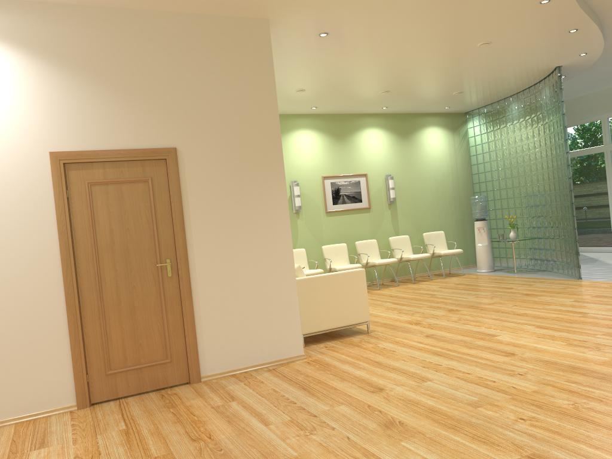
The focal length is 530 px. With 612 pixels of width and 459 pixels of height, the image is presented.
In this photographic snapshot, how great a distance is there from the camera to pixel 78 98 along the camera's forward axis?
174 inches

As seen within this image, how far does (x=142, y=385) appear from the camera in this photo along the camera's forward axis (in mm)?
4575

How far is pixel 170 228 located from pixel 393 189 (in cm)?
651

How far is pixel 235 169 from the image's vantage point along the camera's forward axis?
4.99 m

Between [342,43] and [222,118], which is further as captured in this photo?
[342,43]

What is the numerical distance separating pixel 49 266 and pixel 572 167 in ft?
38.1

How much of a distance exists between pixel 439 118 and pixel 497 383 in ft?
26.9

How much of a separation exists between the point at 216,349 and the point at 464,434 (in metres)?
2.47

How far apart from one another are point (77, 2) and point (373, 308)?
5.28m

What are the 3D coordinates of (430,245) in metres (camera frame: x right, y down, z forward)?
(2.49, 0.33, 10.66)

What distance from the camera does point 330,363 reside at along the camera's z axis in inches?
195

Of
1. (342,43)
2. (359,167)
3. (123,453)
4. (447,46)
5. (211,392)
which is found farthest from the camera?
(359,167)

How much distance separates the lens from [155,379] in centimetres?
462

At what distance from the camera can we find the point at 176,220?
4.72m

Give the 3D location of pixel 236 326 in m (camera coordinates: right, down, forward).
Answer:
(-0.64, 0.90, 4.94)

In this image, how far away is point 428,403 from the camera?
3655 mm

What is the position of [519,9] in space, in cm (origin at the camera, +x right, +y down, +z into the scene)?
(228, -234, 564)

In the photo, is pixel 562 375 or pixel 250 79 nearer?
pixel 562 375

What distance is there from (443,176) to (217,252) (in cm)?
745

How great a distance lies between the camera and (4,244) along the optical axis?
4.16 metres

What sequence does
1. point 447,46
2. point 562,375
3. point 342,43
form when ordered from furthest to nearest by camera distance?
point 447,46
point 342,43
point 562,375

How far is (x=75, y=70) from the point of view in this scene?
442cm

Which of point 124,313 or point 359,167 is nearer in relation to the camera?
point 124,313
